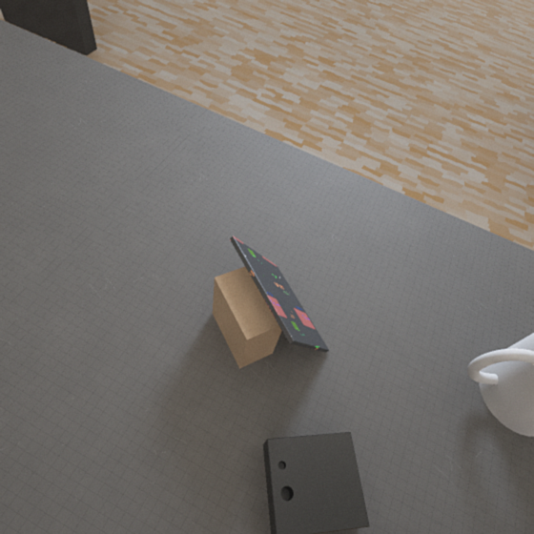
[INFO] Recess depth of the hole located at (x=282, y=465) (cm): 0.8
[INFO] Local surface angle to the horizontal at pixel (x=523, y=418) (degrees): 90
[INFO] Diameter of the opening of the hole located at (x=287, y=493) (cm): 1.0
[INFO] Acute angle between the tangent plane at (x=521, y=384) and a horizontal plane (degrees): 90
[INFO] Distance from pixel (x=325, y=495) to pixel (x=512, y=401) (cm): 18.9
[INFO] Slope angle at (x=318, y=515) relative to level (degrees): 0
